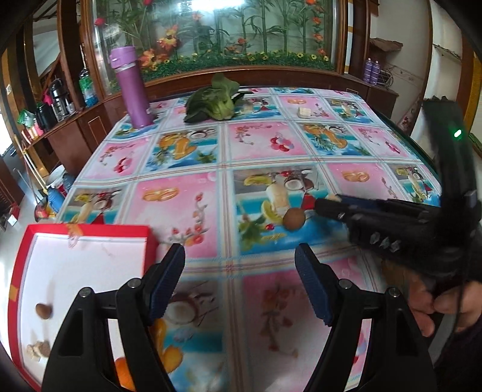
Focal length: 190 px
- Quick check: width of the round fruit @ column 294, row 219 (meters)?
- 0.024 m.
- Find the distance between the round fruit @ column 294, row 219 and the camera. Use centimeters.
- 17.9 cm.
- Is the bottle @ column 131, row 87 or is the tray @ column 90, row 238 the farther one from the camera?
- The bottle.
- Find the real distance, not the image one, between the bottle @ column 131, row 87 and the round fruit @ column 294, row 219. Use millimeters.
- 436 mm.
